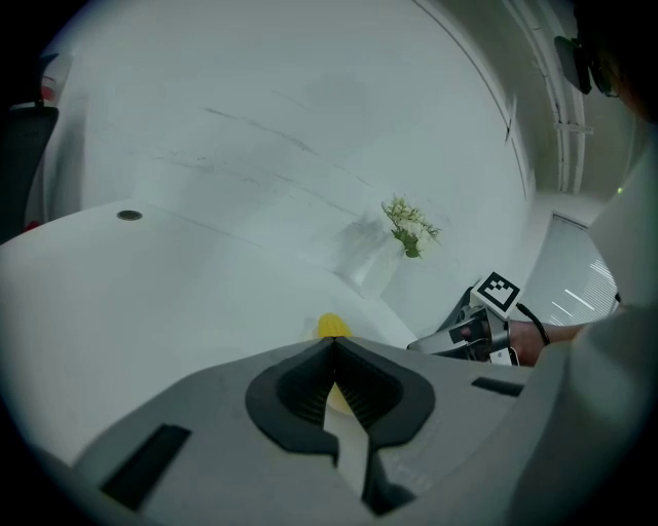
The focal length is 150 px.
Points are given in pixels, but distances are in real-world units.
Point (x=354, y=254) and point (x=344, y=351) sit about 0.50 meters from each other.
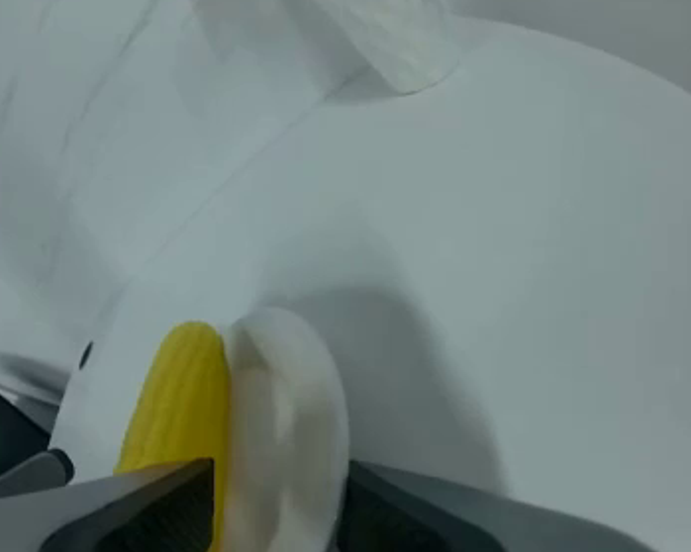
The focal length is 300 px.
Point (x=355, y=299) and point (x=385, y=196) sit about 0.07 meters from each other.
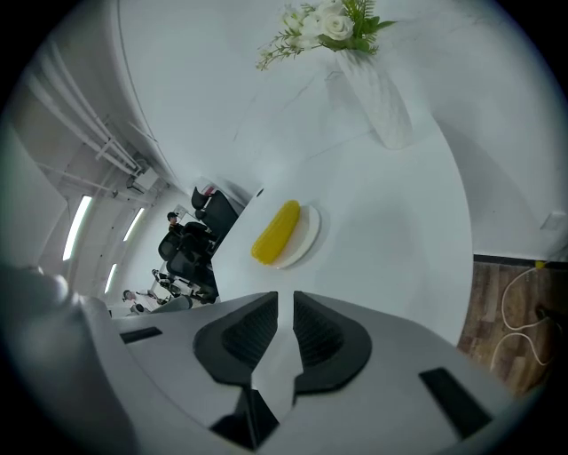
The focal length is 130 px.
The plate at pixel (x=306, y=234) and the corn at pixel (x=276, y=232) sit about 0.06 meters from each other.
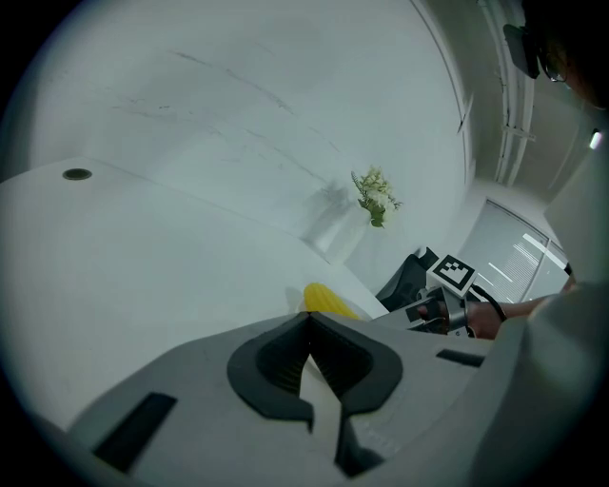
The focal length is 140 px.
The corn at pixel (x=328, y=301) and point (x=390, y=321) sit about 0.09 meters from each other.
